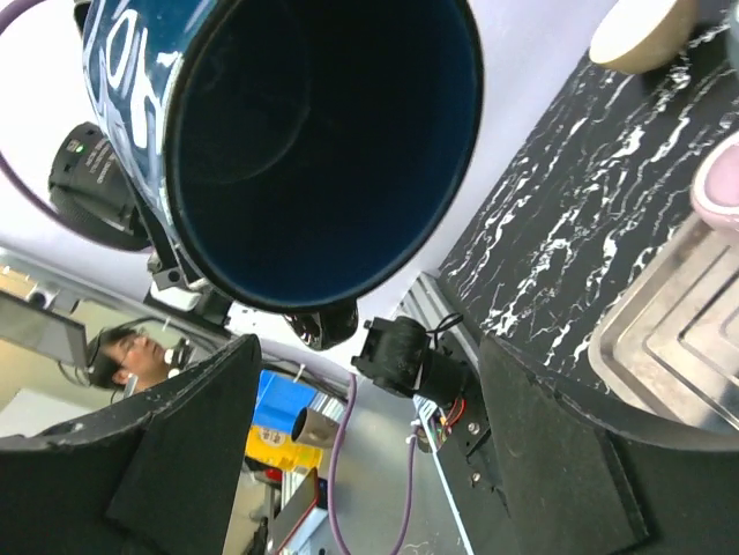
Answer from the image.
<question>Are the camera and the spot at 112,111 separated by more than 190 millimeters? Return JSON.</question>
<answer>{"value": false}</answer>
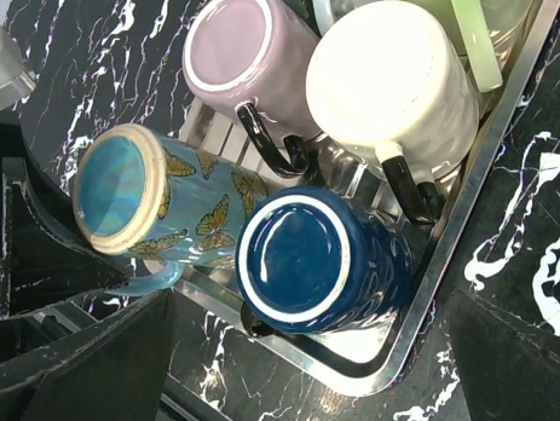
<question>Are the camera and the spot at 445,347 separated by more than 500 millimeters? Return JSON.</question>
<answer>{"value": false}</answer>
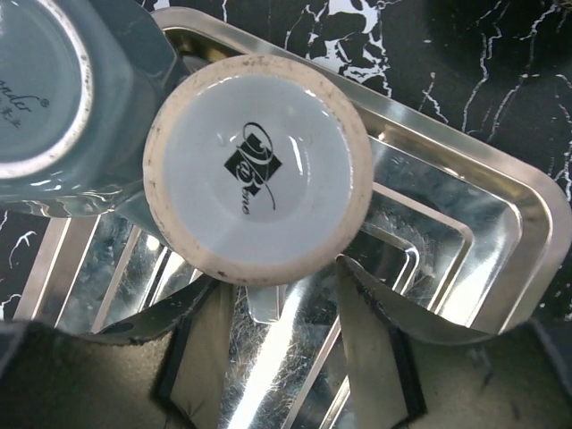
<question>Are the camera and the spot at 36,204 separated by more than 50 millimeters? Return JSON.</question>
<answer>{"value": true}</answer>
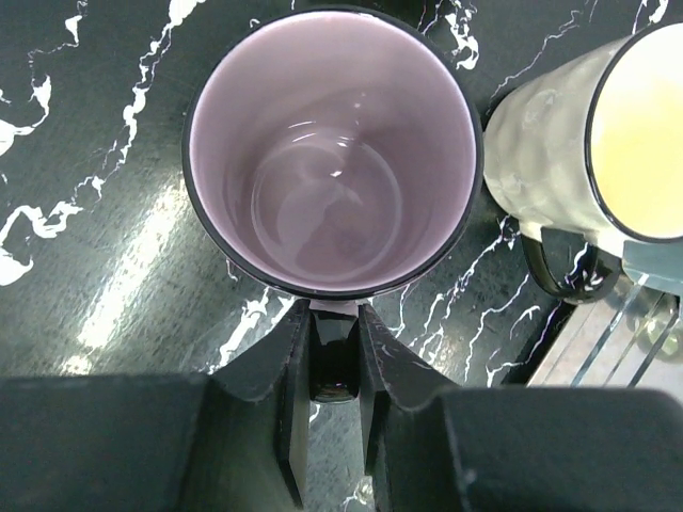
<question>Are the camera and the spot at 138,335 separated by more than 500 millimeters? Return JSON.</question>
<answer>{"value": false}</answer>
